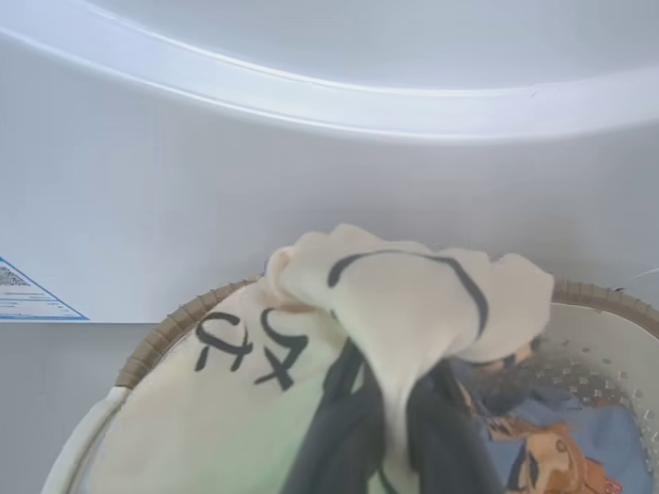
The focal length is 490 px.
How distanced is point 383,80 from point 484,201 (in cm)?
7.4

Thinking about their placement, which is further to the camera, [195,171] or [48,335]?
[48,335]

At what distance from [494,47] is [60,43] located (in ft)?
0.449

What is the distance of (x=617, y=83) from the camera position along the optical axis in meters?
0.163

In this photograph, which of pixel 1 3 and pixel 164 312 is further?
pixel 164 312

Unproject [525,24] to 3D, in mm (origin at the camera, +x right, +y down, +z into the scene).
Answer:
(63, -73, 150)

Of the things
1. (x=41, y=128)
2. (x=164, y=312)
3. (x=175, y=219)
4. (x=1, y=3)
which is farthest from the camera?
(x=164, y=312)

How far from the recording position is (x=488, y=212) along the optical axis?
0.724ft

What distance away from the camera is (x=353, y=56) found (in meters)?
0.166

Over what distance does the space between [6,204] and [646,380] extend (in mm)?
315

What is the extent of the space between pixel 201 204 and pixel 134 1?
0.090 metres

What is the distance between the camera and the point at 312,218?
0.231 meters

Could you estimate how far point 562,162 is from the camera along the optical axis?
18.7cm

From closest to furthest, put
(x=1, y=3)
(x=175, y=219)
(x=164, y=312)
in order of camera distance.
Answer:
(x=1, y=3)
(x=175, y=219)
(x=164, y=312)

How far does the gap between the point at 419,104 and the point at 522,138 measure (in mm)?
42

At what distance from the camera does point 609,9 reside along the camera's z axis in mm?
142

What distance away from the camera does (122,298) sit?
0.326 metres

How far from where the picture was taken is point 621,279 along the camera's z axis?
0.279m

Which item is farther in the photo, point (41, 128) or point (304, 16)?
point (41, 128)

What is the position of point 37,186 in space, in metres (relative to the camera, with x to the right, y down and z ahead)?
(-0.119, -0.025, 0.218)

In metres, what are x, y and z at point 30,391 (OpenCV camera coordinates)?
(-0.207, 0.101, 0.373)

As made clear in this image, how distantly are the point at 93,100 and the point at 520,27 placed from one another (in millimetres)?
142

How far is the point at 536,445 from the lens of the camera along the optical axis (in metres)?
0.233
